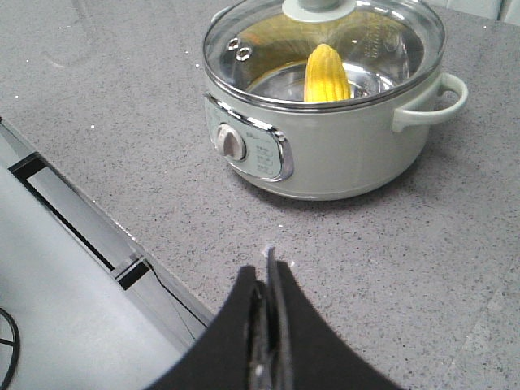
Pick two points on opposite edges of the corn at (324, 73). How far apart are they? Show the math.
True span ≈ 4.5 cm
Edge pixels: (305, 73), (345, 73)
Span in pixels = 345 - 305 = 40 px
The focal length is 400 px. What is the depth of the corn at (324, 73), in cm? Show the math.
Depth = focal length · true span / span in pixels = 400 · 4.5 / 40 = 45.0 cm
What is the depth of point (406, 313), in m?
0.35
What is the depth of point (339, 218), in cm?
42.0
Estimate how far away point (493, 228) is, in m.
0.39
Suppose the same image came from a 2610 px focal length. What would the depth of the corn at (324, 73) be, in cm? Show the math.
Depth = focal length · true span / span in pixels = 2610 · 4.5 / 40 = 293.6 cm
